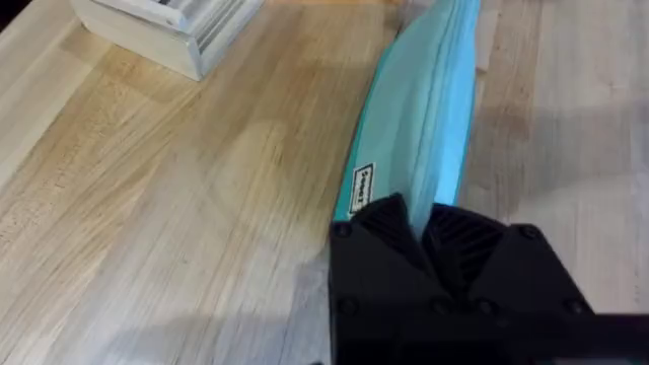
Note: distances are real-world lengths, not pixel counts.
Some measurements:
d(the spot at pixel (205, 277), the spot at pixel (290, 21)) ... 24 cm
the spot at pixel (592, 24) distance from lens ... 39 cm
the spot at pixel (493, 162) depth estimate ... 31 cm
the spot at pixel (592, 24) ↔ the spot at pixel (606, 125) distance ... 13 cm
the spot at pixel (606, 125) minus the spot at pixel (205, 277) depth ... 9 cm
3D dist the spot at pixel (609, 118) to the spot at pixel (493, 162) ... 13 cm
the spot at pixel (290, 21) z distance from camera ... 35 cm
